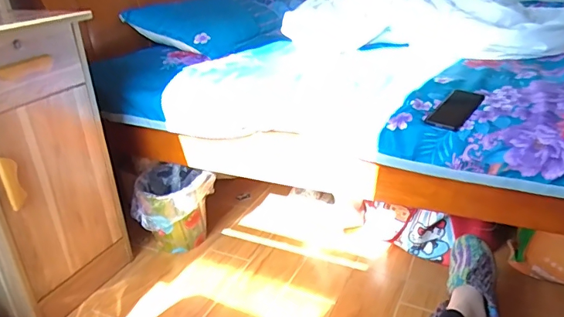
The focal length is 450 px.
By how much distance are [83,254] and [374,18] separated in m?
1.241

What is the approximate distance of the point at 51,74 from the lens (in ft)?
3.528

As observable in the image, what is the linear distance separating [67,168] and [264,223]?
675 mm

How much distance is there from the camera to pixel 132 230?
147.3 centimetres

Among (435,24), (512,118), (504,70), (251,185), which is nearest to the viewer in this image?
(512,118)

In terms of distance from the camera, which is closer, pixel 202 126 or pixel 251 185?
pixel 202 126

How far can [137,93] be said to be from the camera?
1.362 metres

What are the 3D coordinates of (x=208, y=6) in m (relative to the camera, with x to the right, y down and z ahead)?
(-0.302, -0.627, 1.842)

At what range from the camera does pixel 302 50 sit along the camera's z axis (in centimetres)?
158.4

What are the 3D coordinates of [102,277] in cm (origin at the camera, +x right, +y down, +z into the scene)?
(-52.0, 34.3, 129.1)

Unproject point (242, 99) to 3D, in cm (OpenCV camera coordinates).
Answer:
(-11.7, -17.3, 130.7)

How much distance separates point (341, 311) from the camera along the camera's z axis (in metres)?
1.185

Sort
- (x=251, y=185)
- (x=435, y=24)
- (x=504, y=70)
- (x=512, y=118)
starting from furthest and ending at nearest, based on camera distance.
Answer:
(x=251, y=185) > (x=435, y=24) > (x=504, y=70) > (x=512, y=118)

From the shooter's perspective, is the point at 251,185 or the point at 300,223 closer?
the point at 300,223

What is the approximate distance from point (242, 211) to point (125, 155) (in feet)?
1.518

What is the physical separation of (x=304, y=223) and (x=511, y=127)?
0.790 meters

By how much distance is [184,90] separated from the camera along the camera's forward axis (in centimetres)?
131.3

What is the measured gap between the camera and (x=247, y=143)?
54.47 inches

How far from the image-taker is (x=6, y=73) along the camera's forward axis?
0.991 meters

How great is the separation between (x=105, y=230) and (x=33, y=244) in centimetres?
25.8

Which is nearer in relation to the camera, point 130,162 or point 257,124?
point 257,124

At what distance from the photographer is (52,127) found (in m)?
1.114

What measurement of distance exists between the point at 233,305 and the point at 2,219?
1.999 ft
